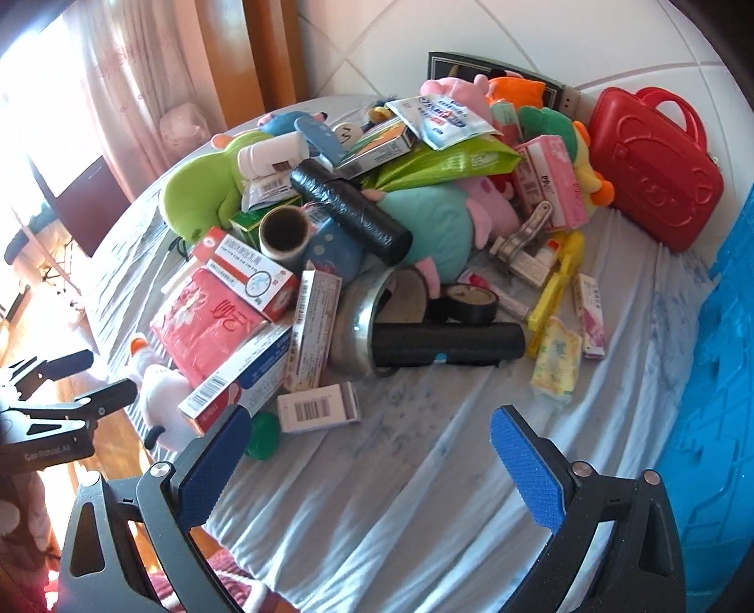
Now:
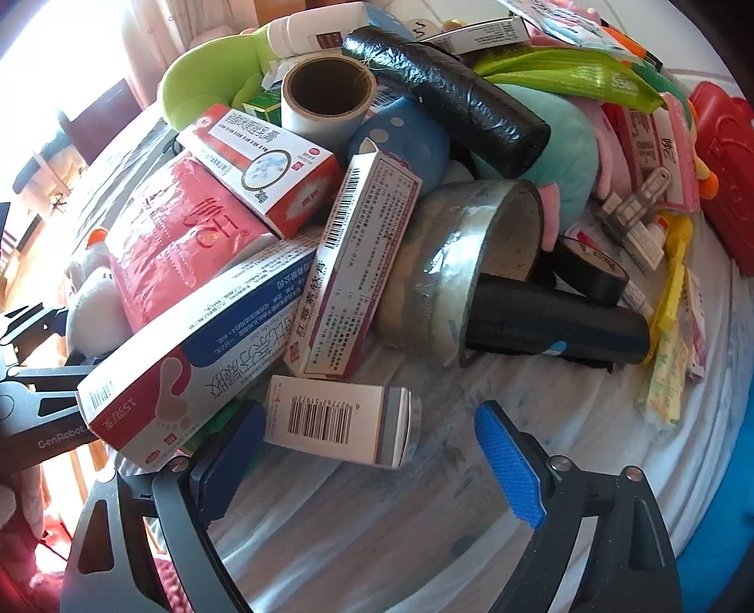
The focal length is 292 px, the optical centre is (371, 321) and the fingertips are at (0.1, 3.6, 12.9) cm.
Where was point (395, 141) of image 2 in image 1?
[329, 251]
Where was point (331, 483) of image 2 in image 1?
[317, 454]
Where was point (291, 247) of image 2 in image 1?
[279, 325]
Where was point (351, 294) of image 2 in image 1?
[314, 346]
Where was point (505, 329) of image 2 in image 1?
[403, 352]
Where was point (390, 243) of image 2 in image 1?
[329, 316]
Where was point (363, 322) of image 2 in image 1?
[323, 359]
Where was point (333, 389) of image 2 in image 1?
[314, 392]
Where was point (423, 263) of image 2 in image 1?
[347, 324]
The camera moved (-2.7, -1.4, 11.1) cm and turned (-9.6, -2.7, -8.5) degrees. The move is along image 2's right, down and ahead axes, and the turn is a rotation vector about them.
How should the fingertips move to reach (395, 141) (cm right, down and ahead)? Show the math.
Same point in image 1: (329, 251)
Lens distortion: too large to triangulate
Depth by eye ≈ 13.2 cm
Right of the camera ≈ 1.3 cm
Down from the camera ≈ -9.5 cm
From the fingertips = (right, down, depth) - fingertips = (1.3, -9.5, 13.2) - (0.1, 3.6, 12.9) = (1.2, -13.1, 0.3) cm
Would the fingertips close on that exact spot? no
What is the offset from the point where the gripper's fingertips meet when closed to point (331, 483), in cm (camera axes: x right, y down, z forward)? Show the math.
Same point in image 1: (317, 454)
Lens distortion: large, but it mostly cancels out here
With the camera's turn undone = (317, 454) rotated by (9.6, 2.7, 8.5) degrees = (319, 390)
Disparity in y = 390 - 483 = -93 px
Pixels from centre = 390 - 321 = 69 px
Depth = (focal length × move down - pixels from centre × move ahead) / disparity = (292 × (-1.4) - 69 × 11.1) / (-93) = (-408.8 - 765.9) / (-93) = -1174.7 / (-93) = 12.6 cm
Right of the camera ≈ -2.0 cm
Down from the camera ≈ 7.9 cm
From the fingertips = (right, down, depth) - fingertips = (-2.0, 7.9, 12.6) - (0.1, 3.6, 12.9) = (-2.1, 4.3, -0.3) cm
Would the fingertips close on that exact spot? no
